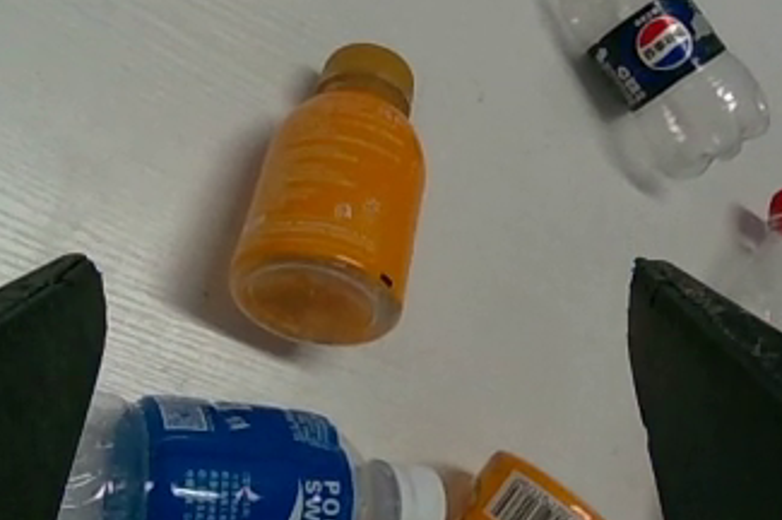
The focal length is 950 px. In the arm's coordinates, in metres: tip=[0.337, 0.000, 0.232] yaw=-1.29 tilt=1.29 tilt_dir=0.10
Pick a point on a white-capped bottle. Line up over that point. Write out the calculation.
White-capped bottle: at (198, 501)
Spot straight below the gripper: (38, 407)
Error right in the image ≈ 0.036 m
Error up in the image ≈ -0.031 m
Image right, in the arm's axes = (cos(yaw), sin(yaw)) = (cos(-1.29), sin(-1.29)) = (0.277, -0.961)
Image up, in the arm's axes = (-sin(yaw), cos(yaw)) = (0.961, 0.277)
Move = error right × image right + error up × image up = 0.036 × (0.277, -0.961) + (-0.031) × (0.961, 0.277) = (-0.020, -0.043) m
Goal = tip + move = (0.337, 0.000) + (-0.020, -0.043) = (0.317, -0.043) m
Length of the move = √((-0.020)² + (-0.043)²) = 0.047 m
Lined up before the move (within 0.02 m)? 0.047 ≥ 0.02, so no
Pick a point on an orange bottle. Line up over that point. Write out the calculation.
Orange bottle: at (326, 249)
Spot straight below the gripper: (38, 407)
Error right in the image ≈ 0.069 m
Error up in the image ≈ 0.050 m
Image right, in the arm's axes = (cos(yaw), sin(yaw)) = (cos(-1.29), sin(-1.29)) = (0.277, -0.961)
Image up, in the arm's axes = (-sin(yaw), cos(yaw)) = (0.961, 0.277)
Move = error right × image right + error up × image up = 0.069 × (0.277, -0.961) + 0.050 × (0.961, 0.277) = (0.067, -0.052) m
Goal = tip + move = (0.337, 0.000) + (0.067, -0.052) = (0.404, -0.052) m
Length of the move = √(0.067² + (-0.052)²) = 0.085 m
Lined up before the move (within 0.02 m)? 0.085 ≥ 0.02, so no
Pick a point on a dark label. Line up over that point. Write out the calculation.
Dark label: at (662, 42)
Spot straight below the gripper: (38, 407)
Error right in the image ≈ 0.256 m
Error up in the image ≈ 0.186 m
Image right, in the arm's axes = (cos(yaw), sin(yaw)) = (cos(-1.29), sin(-1.29)) = (0.277, -0.961)
Image up, in the arm's axes = (-sin(yaw), cos(yaw)) = (0.961, 0.277)
Move = error right × image right + error up × image up = 0.256 × (0.277, -0.961) + 0.186 × (0.961, 0.277) = (0.250, -0.194) m
Goal = tip + move = (0.337, 0.000) + (0.250, -0.194) = (0.587, -0.194) m
Length of the move = √(0.250² + (-0.194)²) = 0.316 m
Lined up before the move (within 0.02 m)? 0.316 ≥ 0.02, so no
